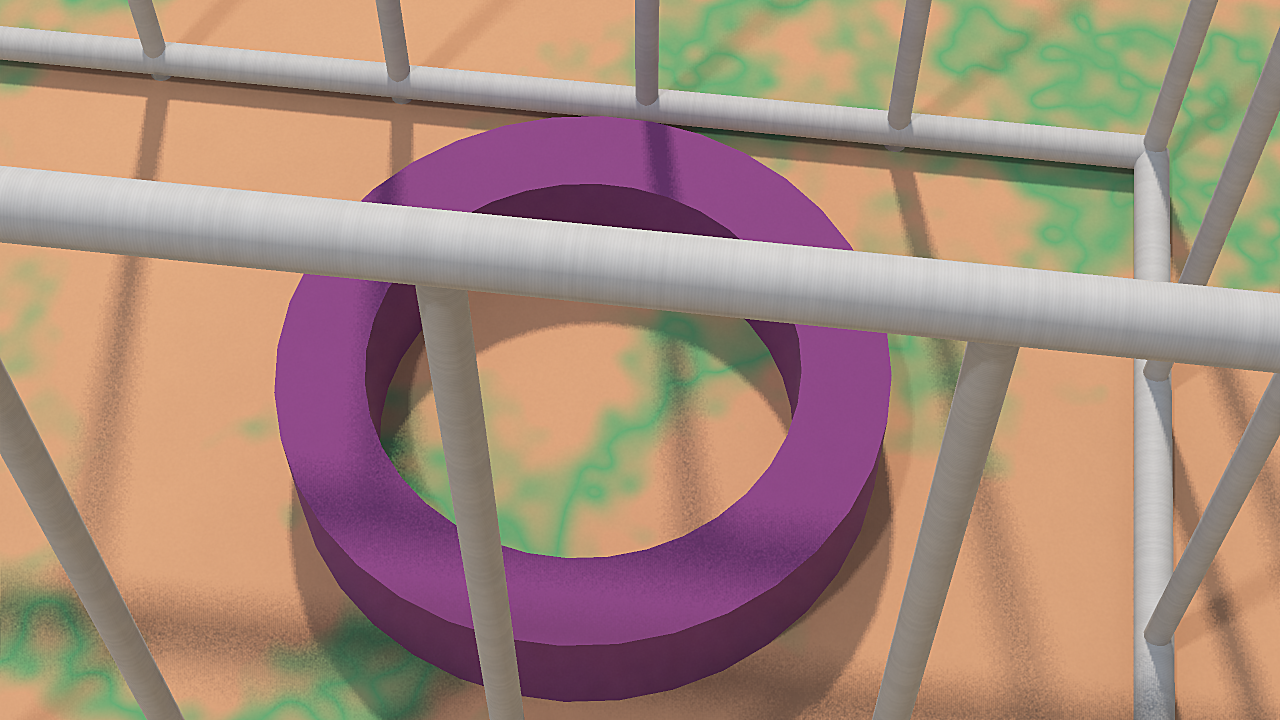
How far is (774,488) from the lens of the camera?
13.81 inches

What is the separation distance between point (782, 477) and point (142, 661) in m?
0.119

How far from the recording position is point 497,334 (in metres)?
0.395

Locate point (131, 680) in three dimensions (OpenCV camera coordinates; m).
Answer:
(-0.068, 0.043, 0.279)

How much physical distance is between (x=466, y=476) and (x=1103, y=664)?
0.179m

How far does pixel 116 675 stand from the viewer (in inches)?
14.15

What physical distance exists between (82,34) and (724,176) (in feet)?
0.453

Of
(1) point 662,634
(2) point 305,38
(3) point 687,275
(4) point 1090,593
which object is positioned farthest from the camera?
(2) point 305,38

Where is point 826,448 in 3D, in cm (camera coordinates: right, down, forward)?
(3.2, 1.5, 35.5)

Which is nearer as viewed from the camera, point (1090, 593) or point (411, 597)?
point (411, 597)

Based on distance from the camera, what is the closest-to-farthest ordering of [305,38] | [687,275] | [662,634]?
[687,275], [662,634], [305,38]

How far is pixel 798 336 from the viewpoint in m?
0.366

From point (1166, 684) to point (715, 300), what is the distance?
0.198 metres

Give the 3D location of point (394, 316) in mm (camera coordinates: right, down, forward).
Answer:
(-45, -8, 380)

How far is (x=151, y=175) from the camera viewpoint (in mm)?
414

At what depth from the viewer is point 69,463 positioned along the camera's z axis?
0.381 metres

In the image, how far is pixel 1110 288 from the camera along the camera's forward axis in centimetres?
17.8

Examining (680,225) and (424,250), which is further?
(680,225)

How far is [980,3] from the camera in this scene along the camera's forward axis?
17.20 inches

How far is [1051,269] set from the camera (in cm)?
40.2

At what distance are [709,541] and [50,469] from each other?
0.455ft

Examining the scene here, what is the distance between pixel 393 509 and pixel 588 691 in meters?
0.045

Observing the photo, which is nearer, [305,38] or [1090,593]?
[1090,593]
